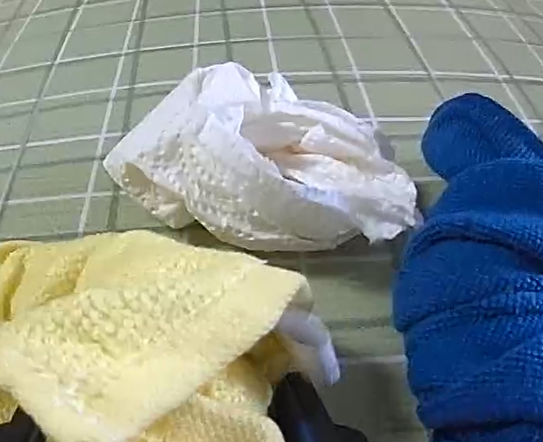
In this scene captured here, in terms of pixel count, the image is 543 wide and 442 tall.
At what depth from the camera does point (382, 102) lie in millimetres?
195

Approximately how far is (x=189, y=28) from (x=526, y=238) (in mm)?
195

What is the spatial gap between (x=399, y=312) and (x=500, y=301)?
0.090ft

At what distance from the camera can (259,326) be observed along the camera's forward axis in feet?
0.30

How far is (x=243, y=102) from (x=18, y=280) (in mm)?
74

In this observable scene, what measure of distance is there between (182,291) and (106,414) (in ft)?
0.09

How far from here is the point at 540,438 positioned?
3.25 inches

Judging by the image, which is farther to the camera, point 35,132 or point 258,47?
point 258,47

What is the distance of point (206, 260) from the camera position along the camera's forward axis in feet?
0.32

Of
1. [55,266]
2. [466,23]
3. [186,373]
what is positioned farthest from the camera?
[466,23]

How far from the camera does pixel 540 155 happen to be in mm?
113

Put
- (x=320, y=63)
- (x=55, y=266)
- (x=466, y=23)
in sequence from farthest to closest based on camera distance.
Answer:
(x=466, y=23), (x=320, y=63), (x=55, y=266)

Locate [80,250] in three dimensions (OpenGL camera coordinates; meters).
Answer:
(-0.044, -0.007, -0.109)

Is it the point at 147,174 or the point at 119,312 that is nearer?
the point at 119,312

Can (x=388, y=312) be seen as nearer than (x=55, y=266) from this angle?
No

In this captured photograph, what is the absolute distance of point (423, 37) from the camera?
23.0cm

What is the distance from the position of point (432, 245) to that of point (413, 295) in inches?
0.49

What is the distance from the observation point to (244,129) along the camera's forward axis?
0.13 meters

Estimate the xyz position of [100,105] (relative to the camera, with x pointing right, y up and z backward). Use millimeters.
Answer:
(-70, 50, -197)

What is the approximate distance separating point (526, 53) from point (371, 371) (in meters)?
0.20

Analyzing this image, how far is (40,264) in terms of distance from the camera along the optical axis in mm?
110

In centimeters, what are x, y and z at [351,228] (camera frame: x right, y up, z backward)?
(2.0, -0.2, -12.5)

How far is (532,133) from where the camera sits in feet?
0.39
